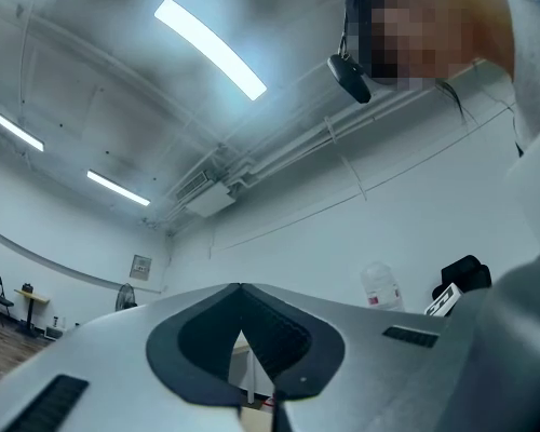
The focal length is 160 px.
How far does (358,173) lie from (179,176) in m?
3.06

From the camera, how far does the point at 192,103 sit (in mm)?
1828

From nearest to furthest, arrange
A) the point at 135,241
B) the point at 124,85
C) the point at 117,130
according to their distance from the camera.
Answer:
the point at 124,85, the point at 117,130, the point at 135,241

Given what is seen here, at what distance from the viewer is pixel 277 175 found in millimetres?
2744

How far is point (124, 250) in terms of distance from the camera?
2.96 metres

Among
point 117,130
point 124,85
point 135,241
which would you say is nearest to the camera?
point 124,85

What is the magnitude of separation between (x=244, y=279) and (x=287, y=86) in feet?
8.27

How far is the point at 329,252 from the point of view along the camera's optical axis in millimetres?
1789

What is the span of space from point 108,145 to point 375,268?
4.08 meters

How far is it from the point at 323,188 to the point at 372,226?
0.79 metres

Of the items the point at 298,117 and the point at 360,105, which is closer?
the point at 360,105

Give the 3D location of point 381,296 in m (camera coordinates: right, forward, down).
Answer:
(0.881, 1.113, 0.630)

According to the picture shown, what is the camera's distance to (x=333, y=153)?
7.290ft

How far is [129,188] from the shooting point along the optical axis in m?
2.75

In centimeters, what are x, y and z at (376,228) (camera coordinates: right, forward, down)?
(110.7, 158.1, 14.0)

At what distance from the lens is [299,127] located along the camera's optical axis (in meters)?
2.48

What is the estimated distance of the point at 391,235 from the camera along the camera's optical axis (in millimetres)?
1466

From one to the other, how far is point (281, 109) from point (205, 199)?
1.93 metres

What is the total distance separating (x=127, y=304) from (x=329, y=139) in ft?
12.76

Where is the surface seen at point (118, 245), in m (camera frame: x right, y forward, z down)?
(-3.517, 2.842, 0.784)

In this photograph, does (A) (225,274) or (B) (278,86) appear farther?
(A) (225,274)

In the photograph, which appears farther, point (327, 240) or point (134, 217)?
point (134, 217)

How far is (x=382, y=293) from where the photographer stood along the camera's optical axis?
3.665 feet
